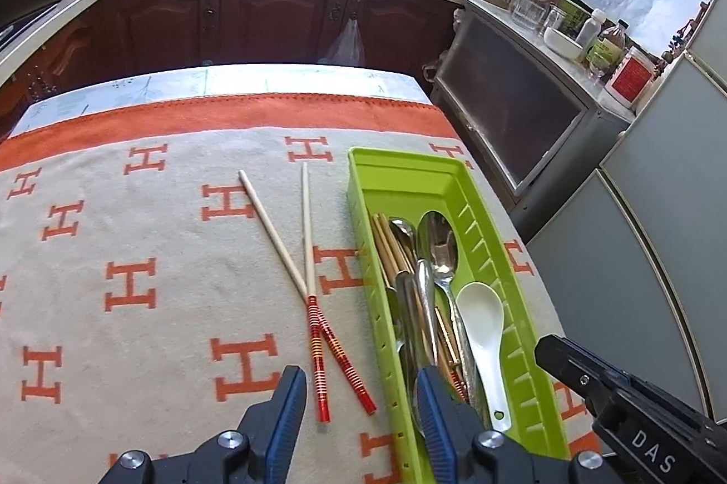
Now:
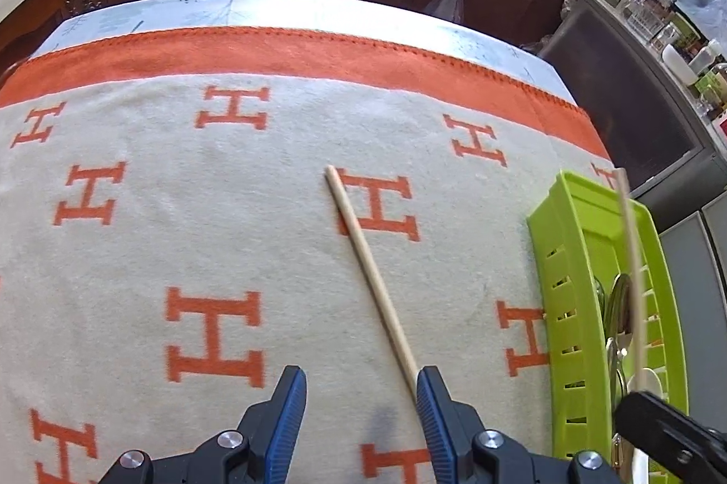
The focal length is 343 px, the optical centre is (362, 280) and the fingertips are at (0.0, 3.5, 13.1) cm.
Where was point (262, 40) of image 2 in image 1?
[165, 111]
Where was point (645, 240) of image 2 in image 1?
[463, 185]
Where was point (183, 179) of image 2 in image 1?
[116, 205]
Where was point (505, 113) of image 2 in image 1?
[341, 123]
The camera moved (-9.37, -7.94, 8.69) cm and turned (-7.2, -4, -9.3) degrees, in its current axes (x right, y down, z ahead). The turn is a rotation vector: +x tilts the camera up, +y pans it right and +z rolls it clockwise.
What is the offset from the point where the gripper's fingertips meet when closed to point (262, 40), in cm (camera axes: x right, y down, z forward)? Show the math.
Match in image 1: (165, 111)
Lens distortion: too large to triangulate
Estimated depth ≈ 22.4 cm
Right of the camera ≈ -8.3 cm
Down from the camera ≈ -19.9 cm
Offset = (right, down, depth) - fingertips = (-8.3, -19.9, 22.4) - (0.0, 3.5, 13.1) = (-8.3, -23.4, 9.3) cm
Is that point where the fingertips would close? no
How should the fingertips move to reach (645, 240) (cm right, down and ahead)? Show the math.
Match in image 1: (463, 185)
Lens distortion: too large to triangulate
Estimated depth ≈ 20.4 cm
Right of the camera ≈ 22.8 cm
Down from the camera ≈ -3.2 cm
Offset = (right, down, depth) - fingertips = (22.8, -3.2, 20.4) - (0.0, 3.5, 13.1) = (22.8, -6.7, 7.3) cm
Is that point where the fingertips would close? no
